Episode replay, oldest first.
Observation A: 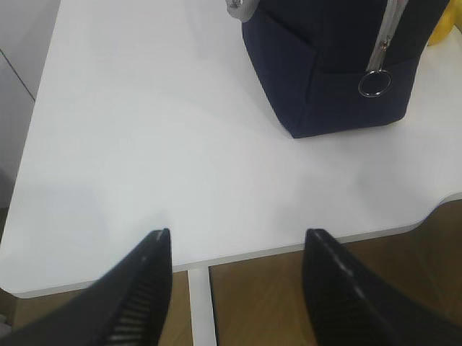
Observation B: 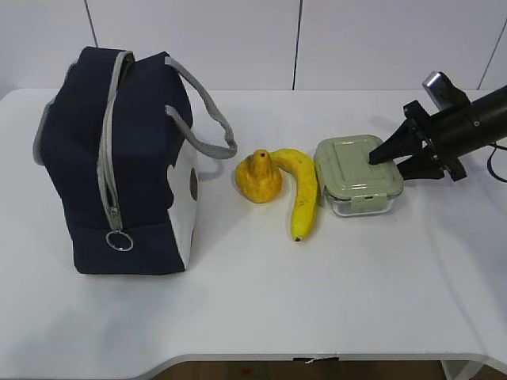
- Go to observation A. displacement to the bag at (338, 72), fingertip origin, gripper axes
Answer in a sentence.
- Seen from the gripper's frame, the fingertips reach the bag at (338, 72) by moving 111 mm to the right, 25 mm up and 289 mm forward.
